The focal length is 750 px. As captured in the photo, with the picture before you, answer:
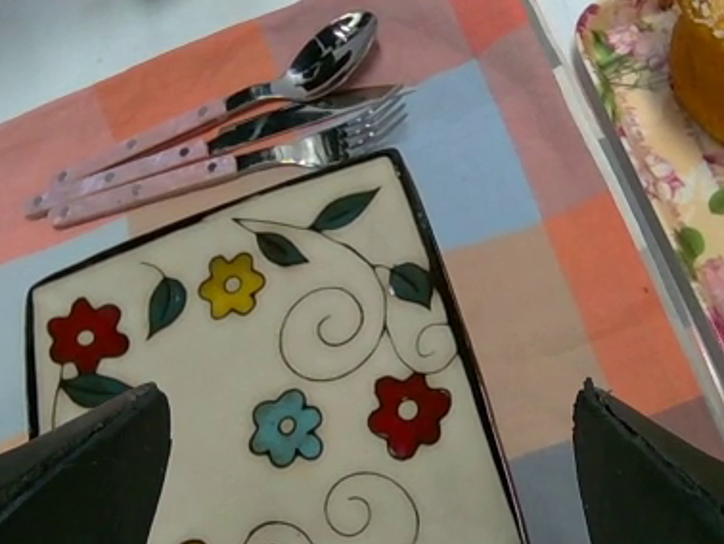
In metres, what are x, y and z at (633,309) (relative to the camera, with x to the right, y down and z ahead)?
(0.119, 0.016, 0.322)

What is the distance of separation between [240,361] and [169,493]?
0.225ft

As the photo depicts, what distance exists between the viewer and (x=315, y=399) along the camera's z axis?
34.1 centimetres

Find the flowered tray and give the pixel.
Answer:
[709,215]

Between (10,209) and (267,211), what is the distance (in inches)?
6.77

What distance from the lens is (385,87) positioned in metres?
0.41

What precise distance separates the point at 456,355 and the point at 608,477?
19.7 cm

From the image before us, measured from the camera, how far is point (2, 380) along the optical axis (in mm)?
403

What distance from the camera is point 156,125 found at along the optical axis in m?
0.44

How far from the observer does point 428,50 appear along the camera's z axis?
0.41 meters

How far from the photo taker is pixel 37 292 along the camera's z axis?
1.319 ft

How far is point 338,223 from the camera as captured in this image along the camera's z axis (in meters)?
0.37

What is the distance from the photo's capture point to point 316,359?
34.9 centimetres

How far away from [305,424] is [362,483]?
0.128ft

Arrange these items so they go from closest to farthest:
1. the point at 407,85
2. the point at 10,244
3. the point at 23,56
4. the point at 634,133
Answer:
the point at 634,133 → the point at 407,85 → the point at 10,244 → the point at 23,56

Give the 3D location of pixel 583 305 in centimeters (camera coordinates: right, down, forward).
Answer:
(9.9, 1.5, 32.9)

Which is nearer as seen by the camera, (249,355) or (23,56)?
(249,355)

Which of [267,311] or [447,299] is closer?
[447,299]
